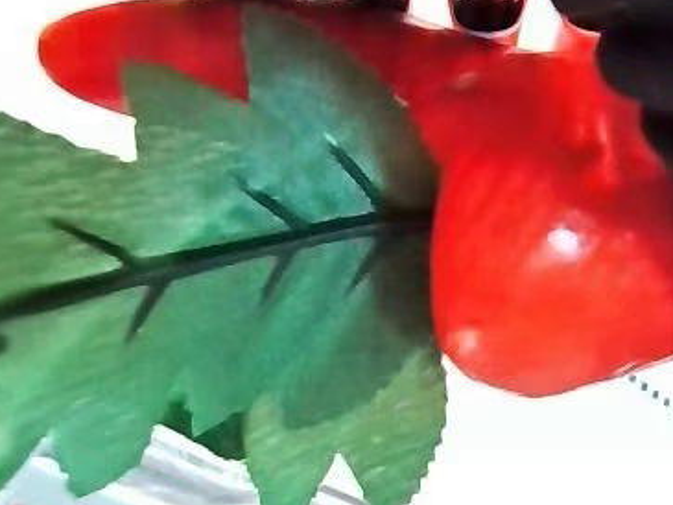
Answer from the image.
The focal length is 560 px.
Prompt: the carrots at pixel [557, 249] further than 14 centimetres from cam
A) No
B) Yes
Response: A) No

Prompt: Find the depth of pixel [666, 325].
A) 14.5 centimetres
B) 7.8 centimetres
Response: B) 7.8 centimetres

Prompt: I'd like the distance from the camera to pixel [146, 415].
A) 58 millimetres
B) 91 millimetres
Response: B) 91 millimetres

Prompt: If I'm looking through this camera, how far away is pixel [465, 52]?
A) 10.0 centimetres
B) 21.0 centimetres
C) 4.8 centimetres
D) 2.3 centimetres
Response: A) 10.0 centimetres

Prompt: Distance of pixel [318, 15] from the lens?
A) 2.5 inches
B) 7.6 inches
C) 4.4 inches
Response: C) 4.4 inches

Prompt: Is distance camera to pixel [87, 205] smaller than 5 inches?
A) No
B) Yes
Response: B) Yes

